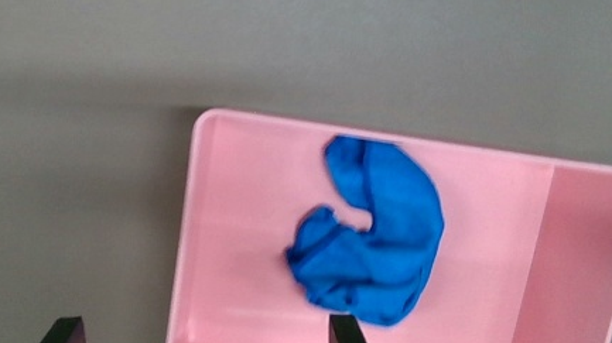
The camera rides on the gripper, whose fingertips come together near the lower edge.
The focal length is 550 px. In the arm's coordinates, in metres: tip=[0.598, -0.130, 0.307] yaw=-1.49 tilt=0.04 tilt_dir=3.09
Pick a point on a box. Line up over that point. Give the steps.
Box: pixel (513, 316)
Going straight down, the gripper lands at: (227, 151)
Error right in the image ≈ 0.264 m
Error up in the image ≈ -0.160 m
Image right, in the arm's axes = (cos(yaw), sin(yaw)) = (cos(-1.49), sin(-1.49)) = (0.081, -0.997)
Image up, in the arm's axes = (-sin(yaw), cos(yaw)) = (0.997, 0.081)
Move = error right × image right + error up × image up = 0.264 × (0.081, -0.997) + (-0.160) × (0.997, 0.081) = (-0.138, -0.276) m
Target = tip + move = (0.598, -0.130) + (-0.138, -0.276) = (0.460, -0.406) m
Distance to move = √((-0.138)² + (-0.276)²) = 0.309 m
Lined up before the move (within 0.02 m)? 0.309 ≥ 0.02, so no
